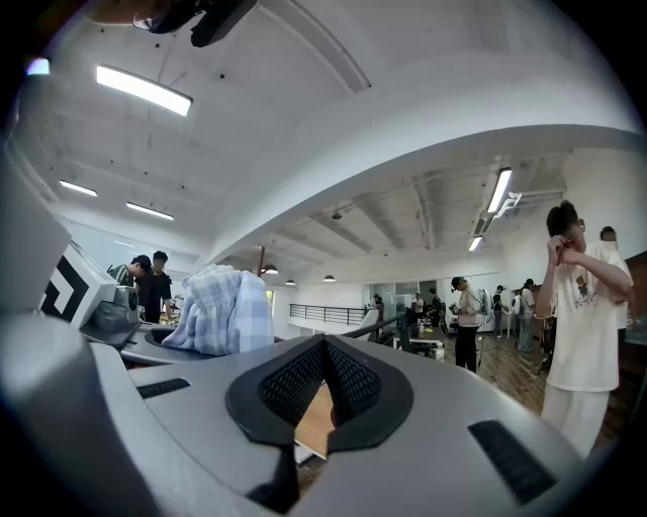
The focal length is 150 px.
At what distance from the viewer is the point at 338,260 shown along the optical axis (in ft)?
25.172

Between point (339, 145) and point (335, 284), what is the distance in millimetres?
6784

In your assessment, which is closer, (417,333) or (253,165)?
(417,333)

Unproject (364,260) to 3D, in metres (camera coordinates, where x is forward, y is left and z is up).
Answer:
(7.140, -1.952, 0.027)

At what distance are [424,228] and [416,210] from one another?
2.718 ft

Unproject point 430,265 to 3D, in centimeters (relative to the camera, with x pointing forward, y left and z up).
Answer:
(559.3, -444.6, -18.6)

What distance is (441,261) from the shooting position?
5.322m

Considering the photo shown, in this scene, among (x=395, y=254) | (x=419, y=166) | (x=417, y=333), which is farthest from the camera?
(x=395, y=254)

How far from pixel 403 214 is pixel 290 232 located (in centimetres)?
380.4

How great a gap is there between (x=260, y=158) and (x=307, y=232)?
3325mm

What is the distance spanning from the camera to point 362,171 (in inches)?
36.21

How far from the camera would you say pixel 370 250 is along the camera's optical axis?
266.12 inches

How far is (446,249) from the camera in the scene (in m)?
5.232

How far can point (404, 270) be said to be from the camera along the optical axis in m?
6.192

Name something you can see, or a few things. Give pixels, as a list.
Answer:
- garment (217,313)

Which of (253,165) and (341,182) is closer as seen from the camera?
(341,182)

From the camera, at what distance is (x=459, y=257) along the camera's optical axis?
4.852 meters

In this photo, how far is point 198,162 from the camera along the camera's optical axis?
2.215 meters
